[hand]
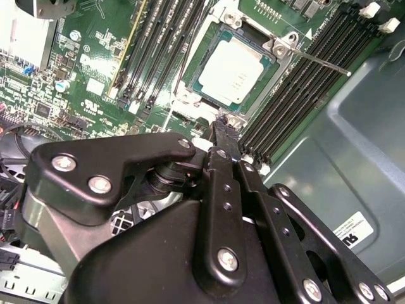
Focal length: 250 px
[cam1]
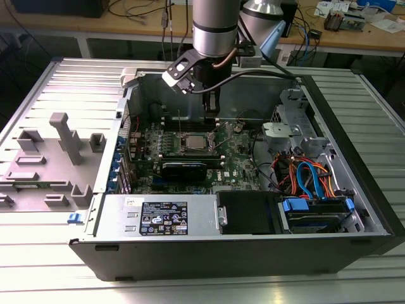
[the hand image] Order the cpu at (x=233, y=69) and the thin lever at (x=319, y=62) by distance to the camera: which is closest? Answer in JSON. {"answer": "thin lever"}
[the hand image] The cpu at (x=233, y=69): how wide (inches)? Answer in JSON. {"answer_in": 1.7}
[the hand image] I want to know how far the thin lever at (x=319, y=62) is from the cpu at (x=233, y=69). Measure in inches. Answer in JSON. {"answer_in": 2.6}
